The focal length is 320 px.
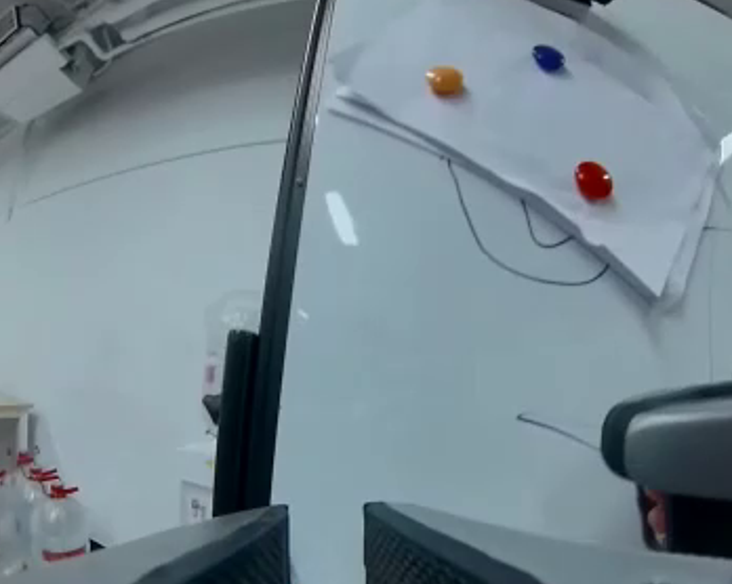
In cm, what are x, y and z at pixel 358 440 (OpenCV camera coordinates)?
(-0.3, 9.3, 18.6)

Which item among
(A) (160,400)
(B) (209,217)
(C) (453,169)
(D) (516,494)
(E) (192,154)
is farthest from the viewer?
(E) (192,154)

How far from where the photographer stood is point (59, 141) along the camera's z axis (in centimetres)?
179.2

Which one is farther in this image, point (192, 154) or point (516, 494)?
point (192, 154)

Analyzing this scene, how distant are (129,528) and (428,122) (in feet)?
5.459

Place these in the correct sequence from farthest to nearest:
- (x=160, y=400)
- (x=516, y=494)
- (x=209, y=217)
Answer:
(x=209, y=217)
(x=160, y=400)
(x=516, y=494)

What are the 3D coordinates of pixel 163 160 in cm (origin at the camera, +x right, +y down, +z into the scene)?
(-105.5, -75.2, 148.9)

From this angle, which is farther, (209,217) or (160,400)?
(209,217)

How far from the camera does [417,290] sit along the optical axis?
0.208 metres

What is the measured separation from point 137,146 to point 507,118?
2.101 metres

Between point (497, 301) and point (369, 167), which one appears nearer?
point (497, 301)

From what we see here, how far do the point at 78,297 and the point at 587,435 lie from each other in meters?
1.981

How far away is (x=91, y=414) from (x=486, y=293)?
1683 mm

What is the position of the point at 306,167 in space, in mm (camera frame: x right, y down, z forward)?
(-44, -98, 241)

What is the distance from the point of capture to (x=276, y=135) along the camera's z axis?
56.32 inches

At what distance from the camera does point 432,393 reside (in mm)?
189

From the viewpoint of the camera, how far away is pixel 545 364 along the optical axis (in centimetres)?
18.7

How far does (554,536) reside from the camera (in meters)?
0.155

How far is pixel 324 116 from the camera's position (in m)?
0.253

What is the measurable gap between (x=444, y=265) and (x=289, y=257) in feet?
0.347

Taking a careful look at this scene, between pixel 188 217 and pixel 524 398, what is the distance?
4.998 feet

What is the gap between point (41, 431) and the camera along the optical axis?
1079mm

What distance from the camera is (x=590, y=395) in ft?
0.586
